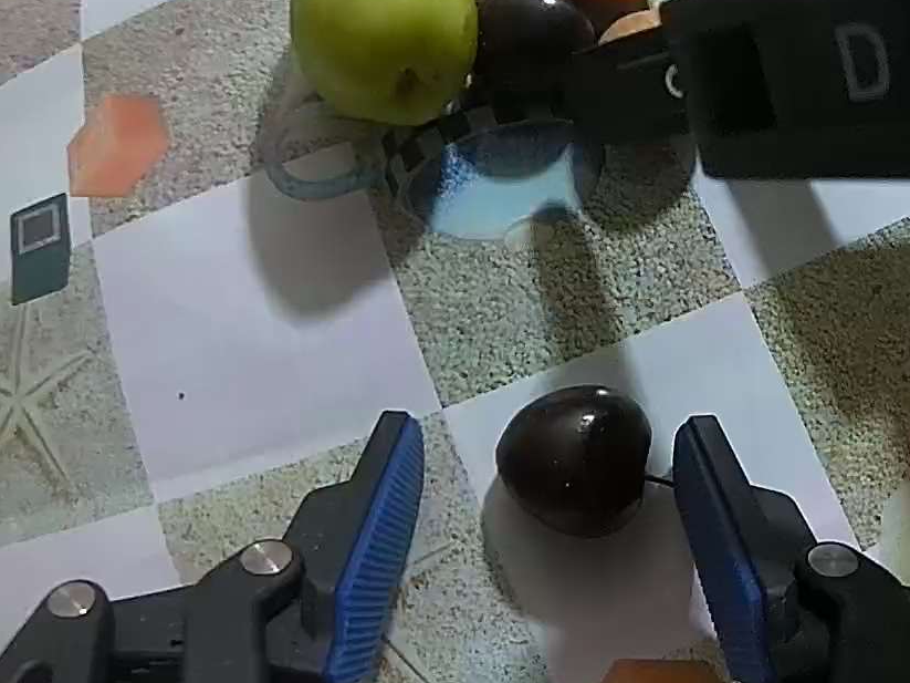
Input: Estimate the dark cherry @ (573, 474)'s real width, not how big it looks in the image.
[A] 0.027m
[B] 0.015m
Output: [A] 0.027m
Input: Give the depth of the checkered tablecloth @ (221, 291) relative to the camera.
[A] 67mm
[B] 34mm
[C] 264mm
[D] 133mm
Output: [D] 133mm
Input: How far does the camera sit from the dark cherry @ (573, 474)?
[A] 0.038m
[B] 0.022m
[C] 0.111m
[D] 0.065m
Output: [C] 0.111m
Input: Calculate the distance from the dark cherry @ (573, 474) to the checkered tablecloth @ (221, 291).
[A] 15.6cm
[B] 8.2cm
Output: [B] 8.2cm
